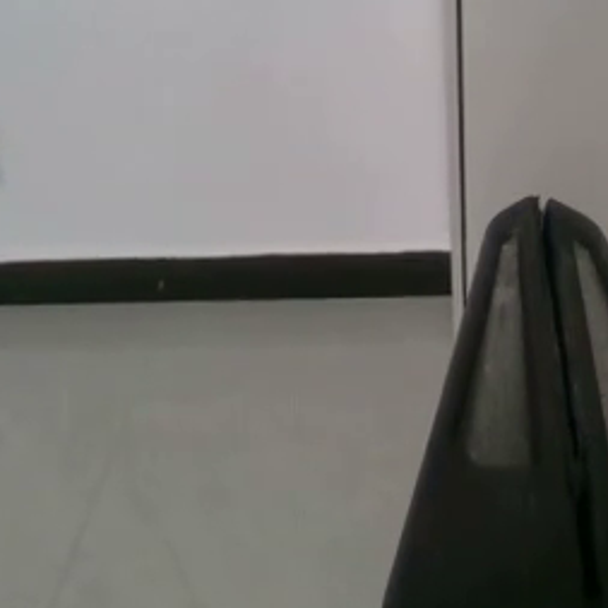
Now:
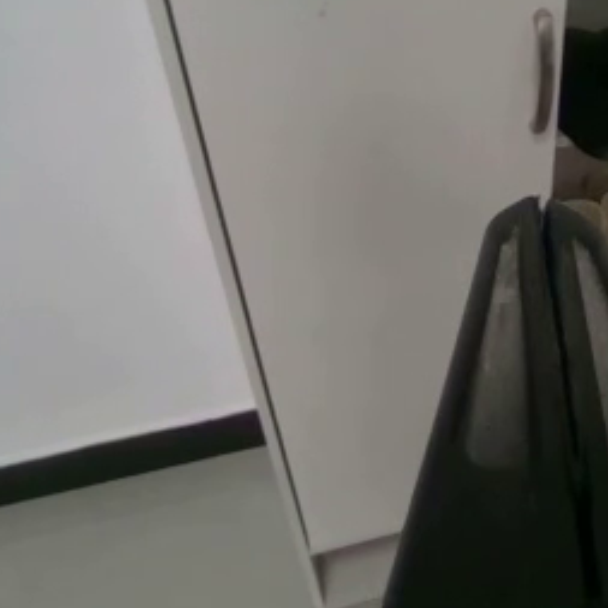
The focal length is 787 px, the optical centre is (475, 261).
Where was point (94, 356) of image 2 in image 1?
[289, 154]
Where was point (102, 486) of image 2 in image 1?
[270, 303]
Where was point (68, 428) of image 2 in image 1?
[251, 231]
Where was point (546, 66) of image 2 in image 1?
out of view
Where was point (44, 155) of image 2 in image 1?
out of view
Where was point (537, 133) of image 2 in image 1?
out of view
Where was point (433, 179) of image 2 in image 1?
out of view
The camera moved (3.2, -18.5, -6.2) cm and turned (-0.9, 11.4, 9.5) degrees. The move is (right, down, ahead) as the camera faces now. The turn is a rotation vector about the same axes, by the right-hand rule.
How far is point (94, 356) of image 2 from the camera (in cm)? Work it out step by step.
In image 1: (289, 154)
Lens distortion: small
Corrected for the turn = (289, 154) rotated by (0.9, -11.4, -9.5) degrees = (95, 181)
Shift in y = 181 - 356 = -175 px
Pixels from centre = 181 - 261 = -80 px
Depth = (focal length * move down - pixels from centre * move ahead) / shift = (787 * (-18.5) - (-80) * (-6.2)) / (-175) = (-14559.5 - 496) / (-175) = -15055.5 / (-175) = 86.0 cm
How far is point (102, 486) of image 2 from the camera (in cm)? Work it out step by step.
In image 1: (270, 303)
Lens distortion: small
Corrected for the turn = (270, 303) rotated by (0.9, -11.4, -9.5) degrees = (102, 343)
Shift in y = 343 - 486 = -143 px
Pixels from centre = 343 - 261 = 82 px
Depth = (focal length * move down - pixels from centre * move ahead) / shift = (787 * (-18.5) - 82 * (-6.2)) / (-143) = (-14559.5 - (-508.4)) / (-143) = -14051.1 / (-143) = 98.3 cm
